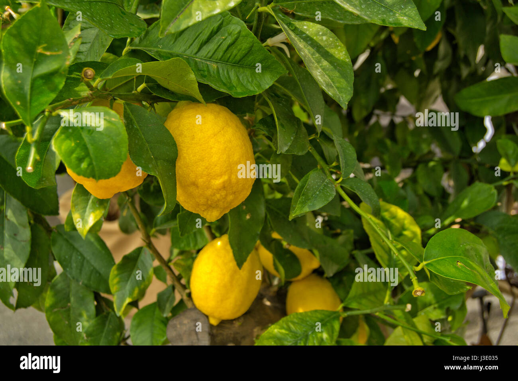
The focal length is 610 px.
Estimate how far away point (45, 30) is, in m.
0.363
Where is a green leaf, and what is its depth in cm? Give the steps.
Location: (217, 54)
Edges: (144, 34), (284, 72)
Apparent span = √((284 - 144)² + (72 - 34)²) = 145 px
Physical span ≈ 10.3 cm
Depth = focal length × physical span / apparent span = 610 × 10.3 / 145 = 43.3 cm
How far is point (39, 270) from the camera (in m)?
0.679
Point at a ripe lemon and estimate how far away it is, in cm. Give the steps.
Location: (209, 158)
Edges: (200, 103), (218, 217)
Apparent span = √((218 - 200)² + (217 - 103)²) = 115 px
Physical span ≈ 8.5 cm
Depth = focal length × physical span / apparent span = 610 × 8.5 / 115 = 45.1 cm
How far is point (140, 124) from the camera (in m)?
0.425
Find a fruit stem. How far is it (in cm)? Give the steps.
Location: (365, 217)
Edges: (309, 145), (423, 294)
Apparent span = √((423 - 309)² + (294 - 145)²) = 188 px
Physical span ≈ 15.7 cm
Depth = focal length × physical span / apparent span = 610 × 15.7 / 188 = 50.9 cm
